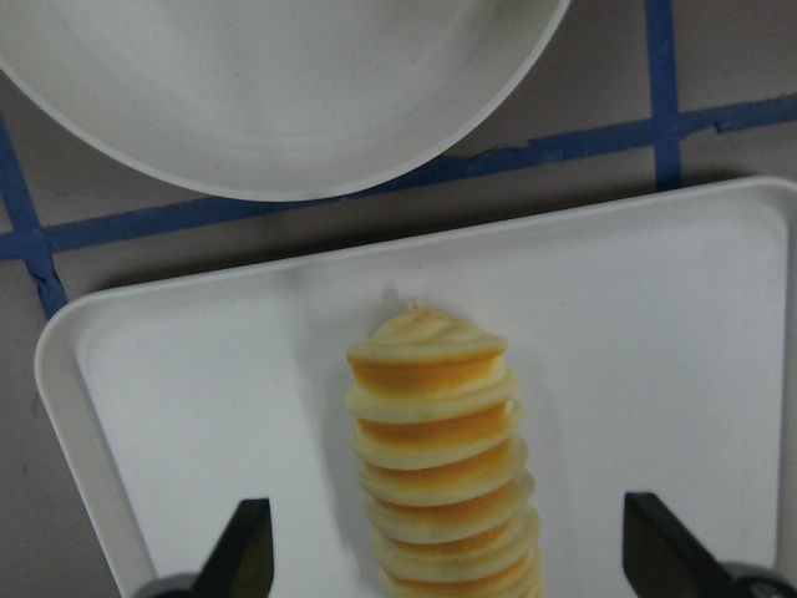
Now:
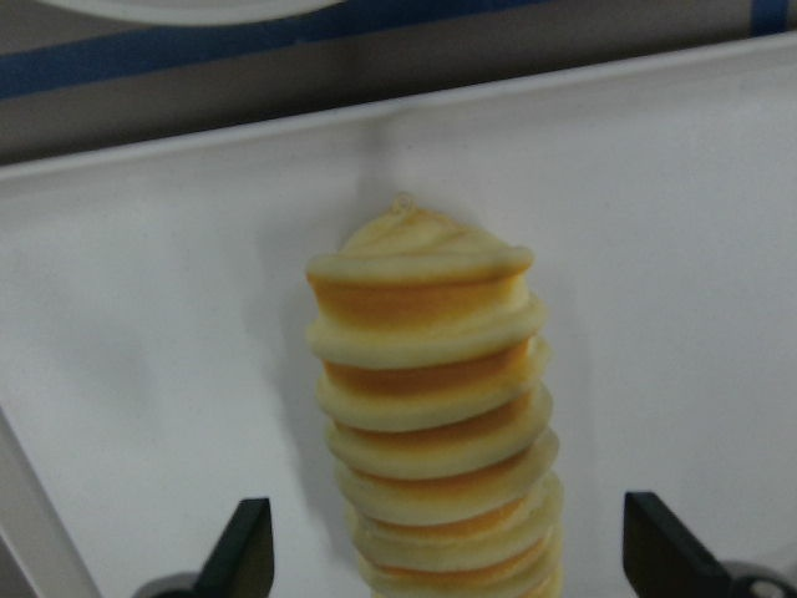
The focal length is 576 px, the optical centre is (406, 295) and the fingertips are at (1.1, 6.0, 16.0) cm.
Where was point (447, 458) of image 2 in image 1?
[448, 490]
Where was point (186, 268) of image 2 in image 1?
[258, 350]
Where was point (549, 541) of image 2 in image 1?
[530, 561]
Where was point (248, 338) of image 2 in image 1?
[301, 401]
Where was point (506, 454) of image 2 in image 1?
[492, 488]
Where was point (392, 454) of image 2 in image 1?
[408, 487]
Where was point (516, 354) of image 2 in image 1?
[496, 413]
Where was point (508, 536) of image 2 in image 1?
[497, 554]
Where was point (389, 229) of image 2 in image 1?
[405, 325]
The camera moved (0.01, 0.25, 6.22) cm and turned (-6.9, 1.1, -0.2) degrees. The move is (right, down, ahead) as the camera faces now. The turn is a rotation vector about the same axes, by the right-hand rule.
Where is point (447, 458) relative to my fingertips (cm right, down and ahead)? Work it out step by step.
In image 1: (448, 490)
Lens distortion: small
Corrected for the turn = (448, 490) rotated by (6.9, -1.1, 0.2) degrees = (435, 415)
Shift in y = 415 - 458 = -43 px
Pixels from centre = 415 - 295 = 120 px
Depth = (focal length * move down - pixels from centre * move ahead) / shift = (576 * 0.25 - 120 * 6.22) / (-43) = (144 - 746.4) / (-43) = -602.4 / (-43) = 14.0 cm
Right of the camera = (x - centre x) * depth / focal length = (447 - 406) * 14.0 / 576 = 1.0 cm
Down from the camera = (y - centre y) * depth / focal length = (458 - 295) * 14.0 / 576 = 4.0 cm
Offset = (right, down, depth) - fingertips = (1.0, 4.0, 14.0) - (1.1, 6.0, 16.0) = (-0.1, -2.0, -2.0) cm
Would closing now pinch that exact spot? no
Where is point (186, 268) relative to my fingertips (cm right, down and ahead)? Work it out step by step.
In image 1: (258, 350)
Lens distortion: small
Corrected for the turn = (258, 350) rotated by (6.9, -1.1, 0.2) degrees = (247, 280)
Shift in x = 247 - 186 = 61 px
Pixels from centre = 247 - 406 = -159 px
Depth = (focal length * move right - pixels from centre * move ahead) / shift = (576 * 0.01 - (-159) * 6.22) / 61 = (5.76 - (-988.98)) / 61 = 994.74 / 61 = 16.3 cm
Right of the camera = (x - centre x) * depth / focal length = (186 - 406) * 16.3 / 576 = -6.2 cm
Down from the camera = (y - centre y) * depth / focal length = (268 - 295) * 16.3 / 576 = -0.8 cm
Offset = (right, down, depth) - fingertips = (-6.2, -0.8, 16.3) - (1.1, 6.0, 16.0) = (-7.3, -6.8, 0.3) cm
Would closing now pinch that exact spot? no
